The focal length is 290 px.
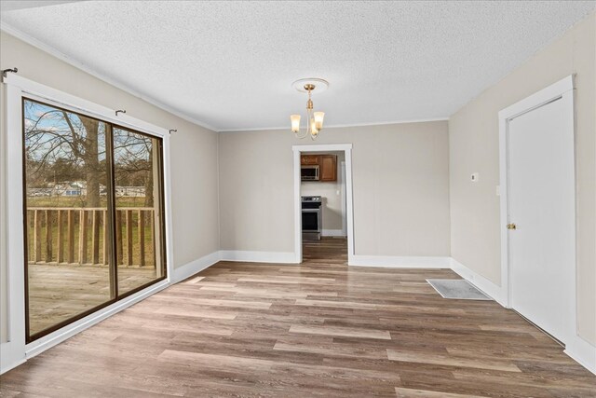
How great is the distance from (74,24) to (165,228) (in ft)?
8.14

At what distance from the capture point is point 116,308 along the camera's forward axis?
121 inches

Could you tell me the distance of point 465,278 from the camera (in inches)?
162

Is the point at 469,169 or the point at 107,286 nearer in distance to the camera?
the point at 107,286

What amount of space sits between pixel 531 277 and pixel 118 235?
414cm

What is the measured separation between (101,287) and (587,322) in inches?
165

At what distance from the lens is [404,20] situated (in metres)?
2.01

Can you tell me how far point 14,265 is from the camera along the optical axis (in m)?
2.09

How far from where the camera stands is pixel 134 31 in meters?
2.10

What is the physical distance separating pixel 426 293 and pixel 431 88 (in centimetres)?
241

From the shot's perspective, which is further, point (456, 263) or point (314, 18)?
point (456, 263)

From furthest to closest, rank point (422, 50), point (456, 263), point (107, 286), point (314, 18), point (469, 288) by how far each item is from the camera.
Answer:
point (456, 263) > point (469, 288) > point (107, 286) > point (422, 50) > point (314, 18)

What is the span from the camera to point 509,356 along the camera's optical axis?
2176mm

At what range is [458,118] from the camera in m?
4.27

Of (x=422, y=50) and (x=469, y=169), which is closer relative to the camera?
(x=422, y=50)

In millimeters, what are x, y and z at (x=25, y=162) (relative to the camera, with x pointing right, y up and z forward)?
(-2085, 278, 2254)

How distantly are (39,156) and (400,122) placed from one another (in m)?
4.62

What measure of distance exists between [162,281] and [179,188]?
1.29 metres

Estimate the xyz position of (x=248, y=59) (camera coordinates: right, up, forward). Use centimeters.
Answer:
(-43, 121, 254)

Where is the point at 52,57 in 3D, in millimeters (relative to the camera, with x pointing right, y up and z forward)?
(-2012, 1161, 2414)

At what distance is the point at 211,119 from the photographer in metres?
4.64

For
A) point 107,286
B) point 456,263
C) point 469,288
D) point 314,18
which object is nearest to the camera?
point 314,18

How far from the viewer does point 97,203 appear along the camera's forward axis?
9.76 ft
